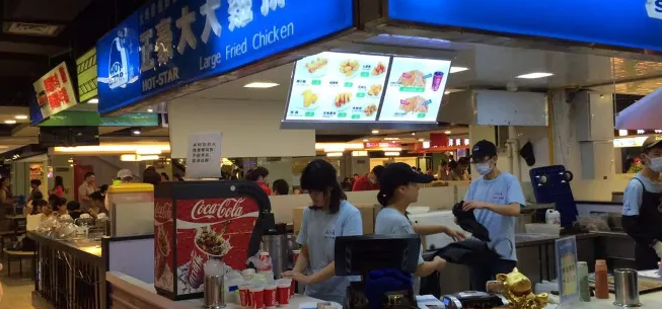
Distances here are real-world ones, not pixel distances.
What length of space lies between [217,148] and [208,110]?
13.4 feet

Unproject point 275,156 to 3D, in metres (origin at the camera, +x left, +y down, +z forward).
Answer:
(0.69, 0.02, 7.78)

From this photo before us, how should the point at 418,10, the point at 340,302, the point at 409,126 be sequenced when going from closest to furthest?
1. the point at 418,10
2. the point at 340,302
3. the point at 409,126

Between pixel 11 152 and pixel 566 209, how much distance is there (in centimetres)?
1728

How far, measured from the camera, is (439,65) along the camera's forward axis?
547 cm

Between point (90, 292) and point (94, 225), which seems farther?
point (94, 225)

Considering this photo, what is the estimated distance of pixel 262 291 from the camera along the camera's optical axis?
2771 millimetres

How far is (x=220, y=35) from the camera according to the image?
327 cm

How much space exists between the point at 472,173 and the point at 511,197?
13.4ft

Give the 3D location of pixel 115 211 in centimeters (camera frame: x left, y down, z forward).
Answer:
(171, 45, 499)

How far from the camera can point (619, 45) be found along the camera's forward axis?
284cm

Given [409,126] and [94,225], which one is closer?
[409,126]

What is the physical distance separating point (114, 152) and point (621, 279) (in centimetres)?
1561

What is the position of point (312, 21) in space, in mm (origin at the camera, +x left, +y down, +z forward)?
(71, -519, 2461)

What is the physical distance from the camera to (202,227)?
3109 mm

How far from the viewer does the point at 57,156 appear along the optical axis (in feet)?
63.9

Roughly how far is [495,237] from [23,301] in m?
6.99

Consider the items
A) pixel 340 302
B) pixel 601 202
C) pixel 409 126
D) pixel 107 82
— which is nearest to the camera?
pixel 340 302

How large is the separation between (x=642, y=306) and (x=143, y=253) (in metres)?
3.58

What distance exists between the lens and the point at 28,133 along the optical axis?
1285 centimetres

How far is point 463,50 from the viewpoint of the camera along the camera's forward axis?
16.6 ft

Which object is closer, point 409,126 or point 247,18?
point 247,18

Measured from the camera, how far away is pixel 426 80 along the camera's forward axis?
5513 mm
